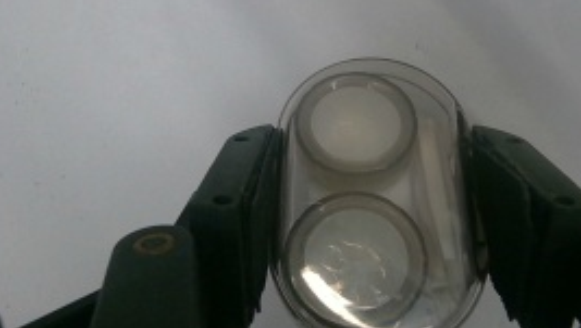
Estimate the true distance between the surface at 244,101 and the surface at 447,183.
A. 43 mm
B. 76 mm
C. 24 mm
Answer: B.
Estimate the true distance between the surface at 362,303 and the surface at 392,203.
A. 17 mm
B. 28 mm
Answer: A.
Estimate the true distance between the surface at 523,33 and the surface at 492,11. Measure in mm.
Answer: 11 mm
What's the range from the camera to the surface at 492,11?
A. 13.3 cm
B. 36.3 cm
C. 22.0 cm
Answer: A.
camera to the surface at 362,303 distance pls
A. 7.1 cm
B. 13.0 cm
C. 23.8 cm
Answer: A.
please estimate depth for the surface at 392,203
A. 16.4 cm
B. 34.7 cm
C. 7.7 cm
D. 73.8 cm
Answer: C.
